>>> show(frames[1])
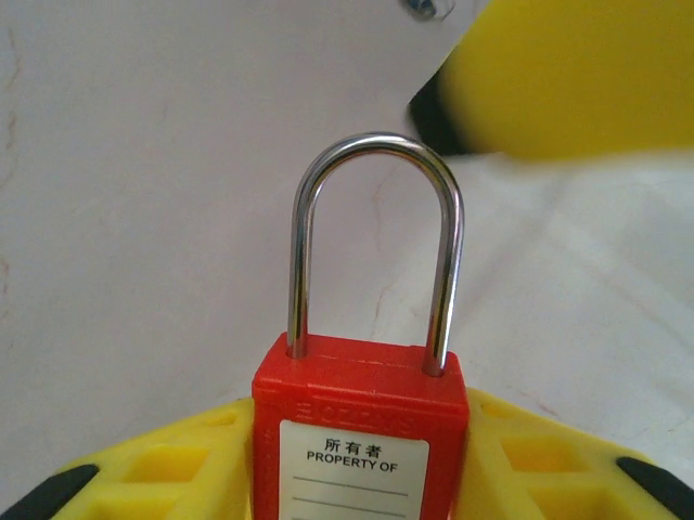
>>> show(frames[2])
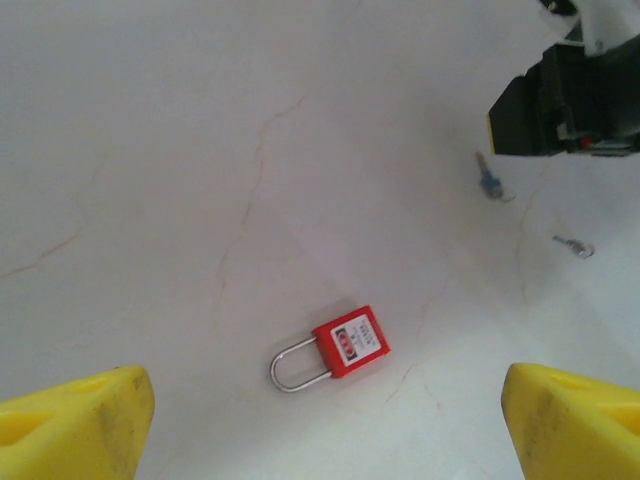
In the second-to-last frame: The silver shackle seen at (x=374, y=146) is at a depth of 71 mm.
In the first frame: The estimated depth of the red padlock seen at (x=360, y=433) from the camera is 74 mm.
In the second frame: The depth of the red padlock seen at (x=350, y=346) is 279 mm.
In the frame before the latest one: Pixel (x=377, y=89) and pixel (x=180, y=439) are 225 mm apart.
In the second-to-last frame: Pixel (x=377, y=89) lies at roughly 249 mm from the camera.
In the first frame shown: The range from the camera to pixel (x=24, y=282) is 163 mm.
